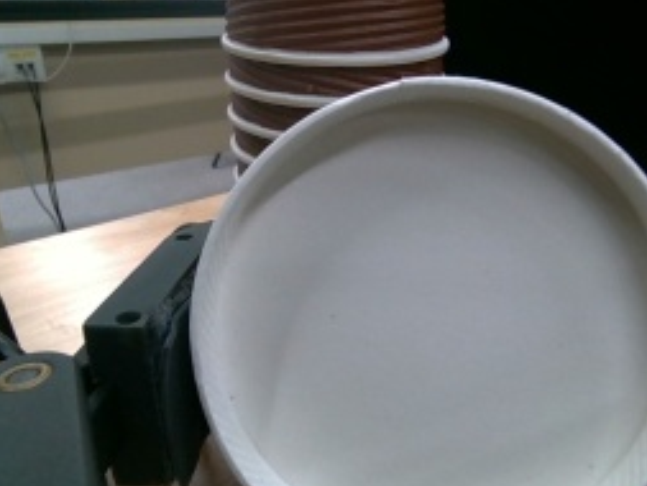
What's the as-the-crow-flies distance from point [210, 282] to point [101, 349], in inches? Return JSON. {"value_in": 0.6}
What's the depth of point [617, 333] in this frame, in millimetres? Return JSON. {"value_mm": 78}
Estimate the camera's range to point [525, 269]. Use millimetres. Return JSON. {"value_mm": 81}
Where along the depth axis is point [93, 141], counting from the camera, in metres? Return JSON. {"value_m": 1.551}
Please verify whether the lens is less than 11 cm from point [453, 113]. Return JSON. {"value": true}
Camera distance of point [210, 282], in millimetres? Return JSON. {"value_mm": 81}
